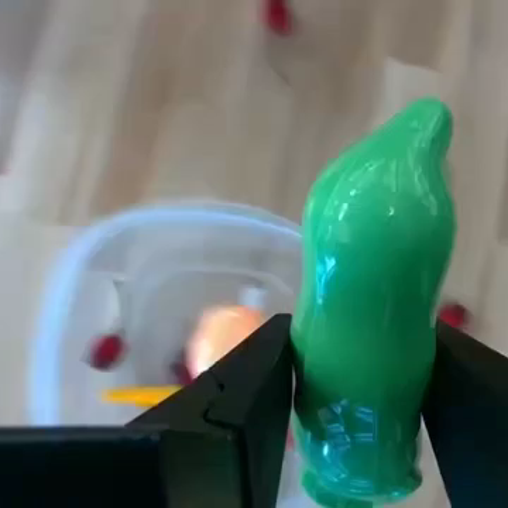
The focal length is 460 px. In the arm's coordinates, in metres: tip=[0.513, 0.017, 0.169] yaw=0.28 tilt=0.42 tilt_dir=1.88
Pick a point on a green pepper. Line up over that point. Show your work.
Green pepper: at (376, 298)
Spot straight below the gripper: (362, 338)
Offset right in the image ≈ 0.000 m
Offset up in the image ≈ 0.010 m
Image right, in the arm's axes = (cos(yaw), sin(yaw)) = (cos(0.28), sin(0.28)) = (0.961, 0.276)
Image up, in the arm's axes = (-sin(yaw), cos(yaw)) = (-0.276, 0.961)
Move = offset right × image right + offset up × image up = 0.000 × (0.961, 0.276) + 0.010 × (-0.276, 0.961) = (-0.003, 0.010) m
New position = tip + move = (0.513, 0.017) + (-0.003, 0.010) = (0.510, 0.027) m
Length of the move = √((-0.003)² + 0.010²) = 0.010 m
Lined up before the move (within 0.02 m)? 0.010 < 0.02, so yes
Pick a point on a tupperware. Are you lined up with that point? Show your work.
Tupperware: at (134, 332)
Spot straight below the gripper: (362, 338)
Offset right in the image ≈ -0.126 m
Offset up in the image ≈ -0.013 m
Image right, in the arm's axes = (cos(yaw), sin(yaw)) = (cos(0.28), sin(0.28)) = (0.961, 0.276)
Image up, in the arm's axes = (-sin(yaw), cos(yaw)) = (-0.276, 0.961)
Move = offset right × image right + offset up × image up = -0.126 × (0.961, 0.276) + (-0.013) × (-0.276, 0.961) = (-0.117, -0.047) m
New position = tip + move = (0.513, 0.017) + (-0.117, -0.047) = (0.396, -0.030) m
Length of the move = √((-0.117)² + (-0.047)²) = 0.126 m
Lined up (within 0.02 m)? 0.126 ≥ 0.02, so no
